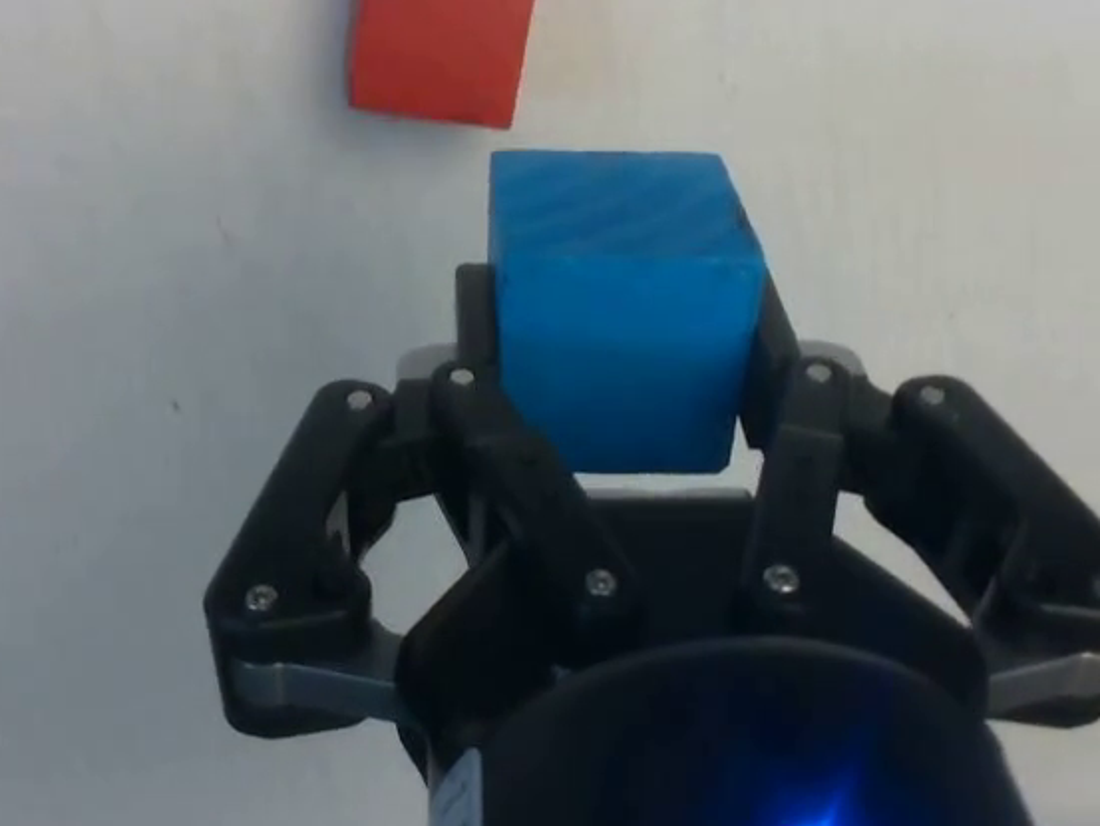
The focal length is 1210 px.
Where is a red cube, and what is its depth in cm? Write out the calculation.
Position in the image: (438, 56)
Endpoints: (352, 41), (522, 60)
Size in the image = sqrt((522 - 352)^2 + (60 - 41)^2) = 171 px
Actual size ≈ 4.9 cm
Distance from the camera = focal length * actual size / size in the image = 1210 * 4.9 / 171 = 34.7 cm
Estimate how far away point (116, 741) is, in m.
0.55
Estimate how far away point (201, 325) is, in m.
0.44
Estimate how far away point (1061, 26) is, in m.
0.42
